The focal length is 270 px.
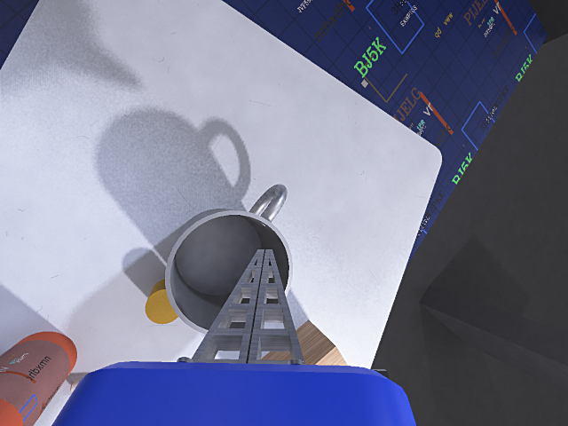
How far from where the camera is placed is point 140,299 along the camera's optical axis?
24.2 cm

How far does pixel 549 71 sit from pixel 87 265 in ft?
8.523

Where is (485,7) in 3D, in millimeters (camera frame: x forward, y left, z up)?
(378, -283, 290)

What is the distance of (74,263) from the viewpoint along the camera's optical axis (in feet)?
0.737

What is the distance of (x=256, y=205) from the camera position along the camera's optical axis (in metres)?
0.251

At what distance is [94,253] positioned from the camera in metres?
0.229

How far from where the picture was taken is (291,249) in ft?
0.952

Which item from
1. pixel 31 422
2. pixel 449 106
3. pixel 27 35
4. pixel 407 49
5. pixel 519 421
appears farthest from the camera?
pixel 519 421

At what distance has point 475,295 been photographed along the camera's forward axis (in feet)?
5.132

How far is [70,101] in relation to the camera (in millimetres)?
220

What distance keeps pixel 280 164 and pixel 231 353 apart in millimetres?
200

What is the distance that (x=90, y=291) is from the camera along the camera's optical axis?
22.9cm

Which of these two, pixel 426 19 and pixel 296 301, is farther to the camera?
pixel 426 19

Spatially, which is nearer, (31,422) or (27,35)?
(31,422)

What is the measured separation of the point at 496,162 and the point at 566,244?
906mm

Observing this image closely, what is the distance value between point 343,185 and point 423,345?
151.9 cm

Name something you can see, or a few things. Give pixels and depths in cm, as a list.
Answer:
- mug (223, 258): 26.2 cm
- cylinder (160, 305): 21.8 cm

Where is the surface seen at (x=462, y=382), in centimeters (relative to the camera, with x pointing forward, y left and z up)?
(155.2, -103.6, -98.5)
